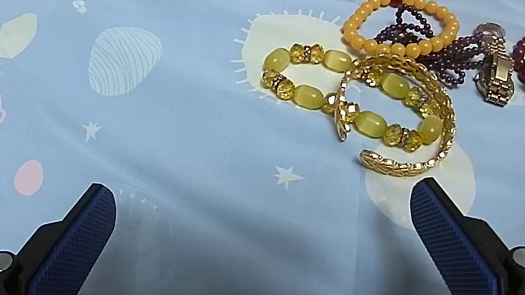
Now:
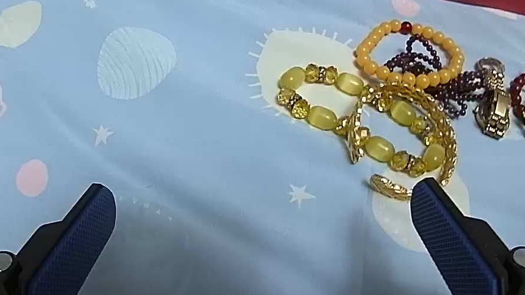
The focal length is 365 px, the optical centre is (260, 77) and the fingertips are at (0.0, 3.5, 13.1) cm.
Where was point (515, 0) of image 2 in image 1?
out of view
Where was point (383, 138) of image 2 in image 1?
[374, 113]
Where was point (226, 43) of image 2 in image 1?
[211, 32]
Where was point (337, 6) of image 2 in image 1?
out of view
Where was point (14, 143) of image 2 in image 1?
[12, 146]
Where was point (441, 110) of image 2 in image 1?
[436, 80]
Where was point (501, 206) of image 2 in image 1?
[508, 177]
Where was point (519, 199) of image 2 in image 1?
out of view
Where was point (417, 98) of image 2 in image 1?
[409, 69]
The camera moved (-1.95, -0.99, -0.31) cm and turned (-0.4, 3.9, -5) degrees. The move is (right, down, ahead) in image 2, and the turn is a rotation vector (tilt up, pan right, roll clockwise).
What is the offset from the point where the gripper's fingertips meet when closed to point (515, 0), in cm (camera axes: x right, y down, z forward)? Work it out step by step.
Match in image 1: out of view, so can't triangulate
Depth ~ 22.4 cm
Right of the camera ~ 19.4 cm
Down from the camera ~ -5.9 cm
From the fingertips = (right, down, depth) - fingertips = (19.4, -5.9, 22.4) - (0.0, 3.5, 13.1) = (19.4, -9.4, 9.3) cm
Is that point where the fingertips would close? no
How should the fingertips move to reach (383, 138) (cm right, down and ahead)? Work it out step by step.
Match in image 1: (374, 113)
Lens distortion: too large to triangulate
Depth ~ 16.3 cm
Right of the camera ~ 5.8 cm
Down from the camera ~ 2.9 cm
From the fingertips = (right, down, depth) - fingertips = (5.8, 2.9, 16.3) - (0.0, 3.5, 13.1) = (5.8, -0.6, 3.2) cm
Is that point where the fingertips would close? no
